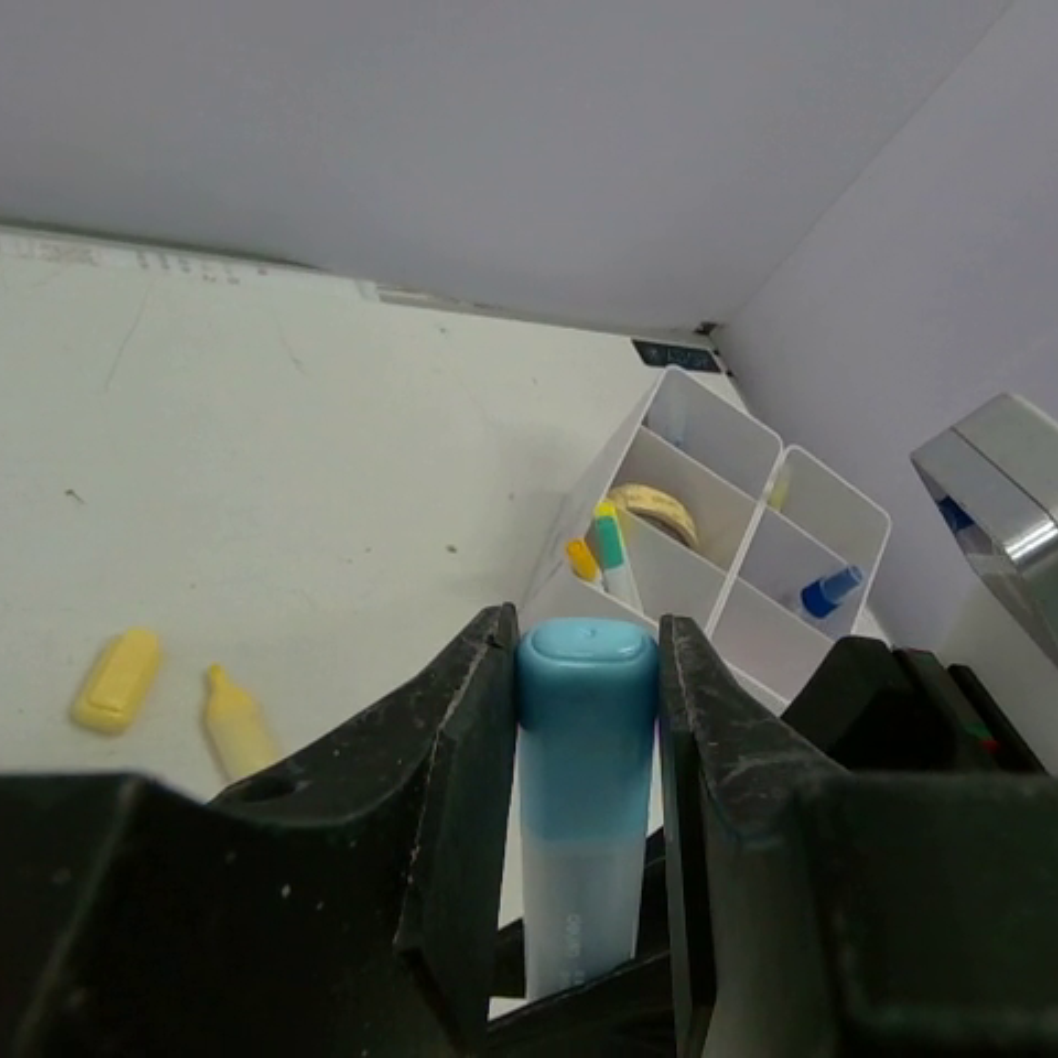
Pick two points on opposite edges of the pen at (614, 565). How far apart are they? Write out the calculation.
Real span: about 6.2 cm
Endpoints: (598, 504), (625, 602)
Apparent span = sqrt((625 - 598)^2 + (602 - 504)^2) = 102 px
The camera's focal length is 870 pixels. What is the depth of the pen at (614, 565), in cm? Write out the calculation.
Depth = focal length * real span / apparent span = 870 * 6.2 / 102 = 52.9 cm
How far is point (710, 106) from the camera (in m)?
0.67
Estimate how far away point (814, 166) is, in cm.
78.4
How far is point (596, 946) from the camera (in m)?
0.17
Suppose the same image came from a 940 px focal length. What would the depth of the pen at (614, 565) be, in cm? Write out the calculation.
Depth = focal length * real span / apparent span = 940 * 6.2 / 102 = 57.1 cm
